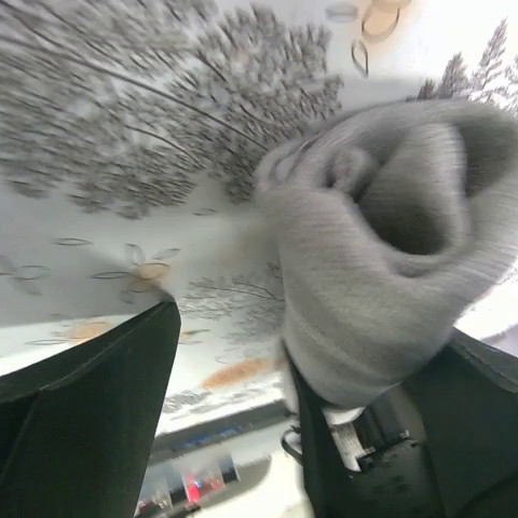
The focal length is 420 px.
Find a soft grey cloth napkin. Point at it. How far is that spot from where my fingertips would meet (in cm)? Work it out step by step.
Where the fingertips would meet: at (288, 314), depth ≈ 14.9 cm
Soft grey cloth napkin: at (400, 207), depth ≈ 10.1 cm
Ahead = object depth − fingertip depth = 10.1 − 14.9 = -4.8 cm
Right of the fingertips ≈ 2.7 cm
Down from the fingertips ≈ -3.1 cm
Straight-line distance = √(ahead² + right² + down²) = √((-4.8)² + 2.7² + (-3.1)²) = 6.3 cm
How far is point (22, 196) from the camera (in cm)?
8.5
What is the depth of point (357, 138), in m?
0.100
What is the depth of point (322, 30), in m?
0.080
